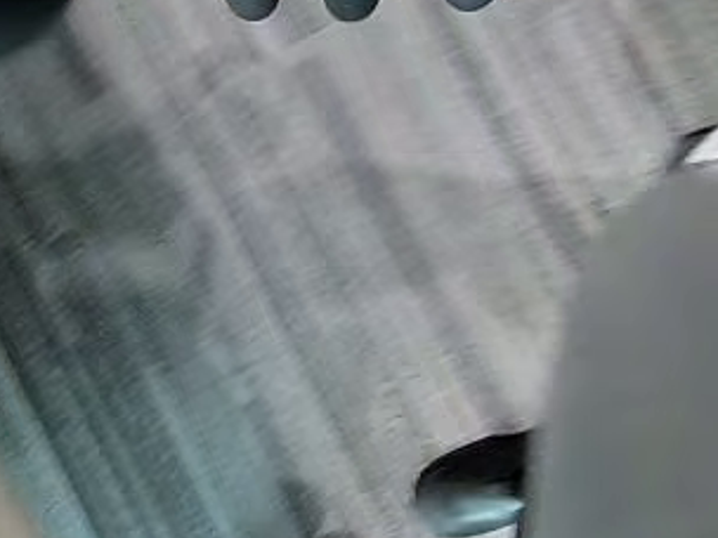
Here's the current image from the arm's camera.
- whats closer to the camera the point at 431,22 or the point at 53,241
Use a full sentence.
- Comparing the point at 431,22 with the point at 53,241, the nearer to the camera is the point at 431,22.
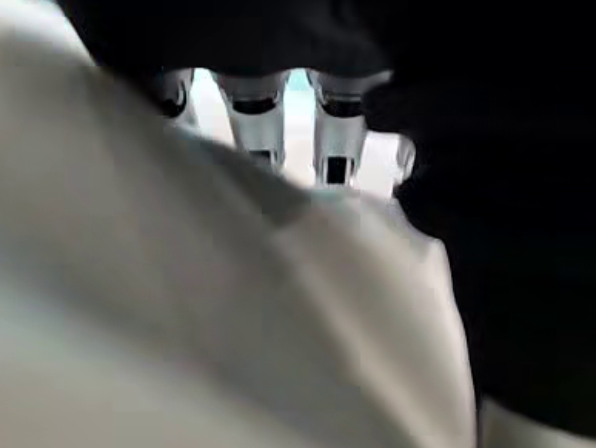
- whats closer to the camera the point at 482,336 or the point at 50,70
Use a full sentence.
- Comparing the point at 482,336 with the point at 50,70, the nearer to the camera is the point at 482,336.
